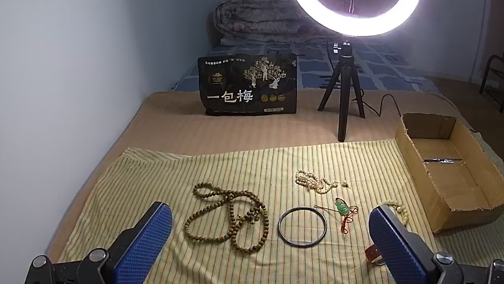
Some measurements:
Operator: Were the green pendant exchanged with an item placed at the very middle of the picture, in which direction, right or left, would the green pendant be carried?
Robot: Left
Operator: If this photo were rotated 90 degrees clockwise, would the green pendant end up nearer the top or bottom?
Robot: Bottom
